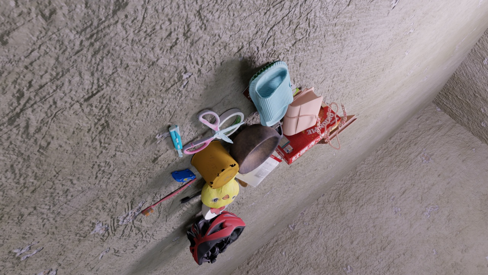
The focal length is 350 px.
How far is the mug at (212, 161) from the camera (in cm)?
96.2
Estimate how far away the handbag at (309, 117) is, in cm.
106.5
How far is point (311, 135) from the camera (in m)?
1.174
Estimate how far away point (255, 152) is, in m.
0.981
